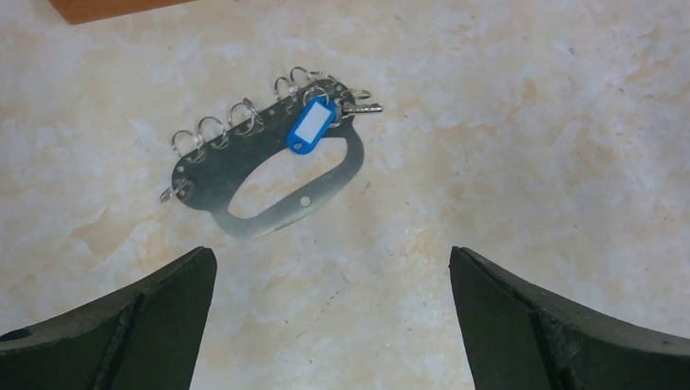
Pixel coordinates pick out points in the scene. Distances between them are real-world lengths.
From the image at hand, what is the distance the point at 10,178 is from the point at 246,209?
162 mm

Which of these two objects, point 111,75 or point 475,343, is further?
point 111,75

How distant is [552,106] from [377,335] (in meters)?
0.240

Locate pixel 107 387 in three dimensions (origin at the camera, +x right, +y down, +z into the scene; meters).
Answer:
(-0.046, 0.037, 0.076)

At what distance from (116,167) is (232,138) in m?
0.084

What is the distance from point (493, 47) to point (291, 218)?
8.77 inches

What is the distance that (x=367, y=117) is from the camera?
324 mm

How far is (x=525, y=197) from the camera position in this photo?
33.5 cm

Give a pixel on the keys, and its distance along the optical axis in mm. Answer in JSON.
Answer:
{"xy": [311, 127], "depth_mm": 308}

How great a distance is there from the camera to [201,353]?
0.277m

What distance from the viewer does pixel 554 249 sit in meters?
0.333

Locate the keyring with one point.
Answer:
(214, 178)

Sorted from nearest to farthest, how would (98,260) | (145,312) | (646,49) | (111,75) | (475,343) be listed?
(145,312) < (475,343) < (98,260) < (111,75) < (646,49)

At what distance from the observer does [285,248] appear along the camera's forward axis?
0.297 m

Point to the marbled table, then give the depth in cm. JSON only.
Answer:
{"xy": [540, 176], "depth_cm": 34.0}

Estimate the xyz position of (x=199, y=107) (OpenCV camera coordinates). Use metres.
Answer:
(-0.108, -0.065, 0.303)

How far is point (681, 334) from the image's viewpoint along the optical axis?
1.113 ft

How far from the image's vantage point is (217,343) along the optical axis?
280 millimetres

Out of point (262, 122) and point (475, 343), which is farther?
point (262, 122)

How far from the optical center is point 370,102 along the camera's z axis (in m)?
0.326
